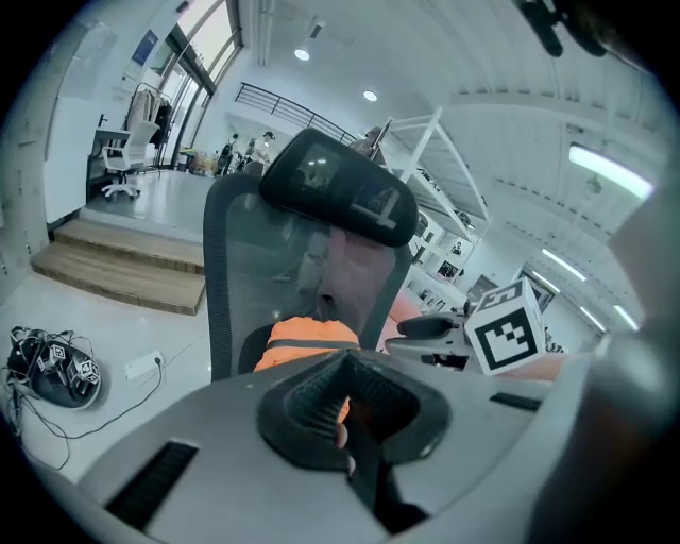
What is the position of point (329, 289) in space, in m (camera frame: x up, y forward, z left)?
(-0.048, 0.399, 0.029)

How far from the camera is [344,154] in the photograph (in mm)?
286

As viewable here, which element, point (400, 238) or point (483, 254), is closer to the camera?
point (400, 238)

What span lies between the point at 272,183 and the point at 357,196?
17.3 centimetres

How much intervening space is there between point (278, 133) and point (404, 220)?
259.32 inches

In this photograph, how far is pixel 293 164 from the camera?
242 mm

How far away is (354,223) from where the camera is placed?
360 mm

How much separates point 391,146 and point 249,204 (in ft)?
5.765

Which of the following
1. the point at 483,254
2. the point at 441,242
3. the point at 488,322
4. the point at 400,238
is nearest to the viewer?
the point at 488,322

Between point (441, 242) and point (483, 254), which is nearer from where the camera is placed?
point (441, 242)

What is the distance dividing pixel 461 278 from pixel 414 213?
5784 millimetres

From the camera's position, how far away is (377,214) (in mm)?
354

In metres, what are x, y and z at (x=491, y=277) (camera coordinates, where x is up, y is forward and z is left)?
(-0.227, 3.884, -4.607)

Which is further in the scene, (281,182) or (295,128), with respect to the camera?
(295,128)

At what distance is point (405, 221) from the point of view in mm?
364

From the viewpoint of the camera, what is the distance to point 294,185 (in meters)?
0.266

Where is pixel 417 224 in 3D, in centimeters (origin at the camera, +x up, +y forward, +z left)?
(11.3, 36.5, -18.5)

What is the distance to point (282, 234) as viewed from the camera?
1.006 ft

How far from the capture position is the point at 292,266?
33.5 centimetres

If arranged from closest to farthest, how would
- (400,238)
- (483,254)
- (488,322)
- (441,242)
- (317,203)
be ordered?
(488,322)
(317,203)
(400,238)
(441,242)
(483,254)

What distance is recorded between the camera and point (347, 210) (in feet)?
1.103

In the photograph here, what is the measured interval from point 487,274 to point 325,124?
7482mm

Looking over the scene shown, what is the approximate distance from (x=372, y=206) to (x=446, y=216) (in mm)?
1657
